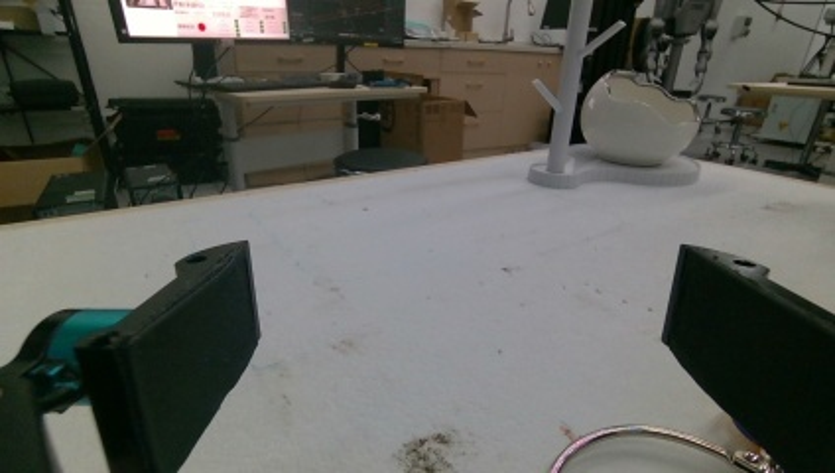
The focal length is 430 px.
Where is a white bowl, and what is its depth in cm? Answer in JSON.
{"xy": [639, 123], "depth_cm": 48.7}
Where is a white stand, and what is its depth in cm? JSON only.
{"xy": [572, 168], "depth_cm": 50.8}
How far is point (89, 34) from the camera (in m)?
2.372
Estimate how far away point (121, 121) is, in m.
2.012
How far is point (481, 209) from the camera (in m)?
0.403
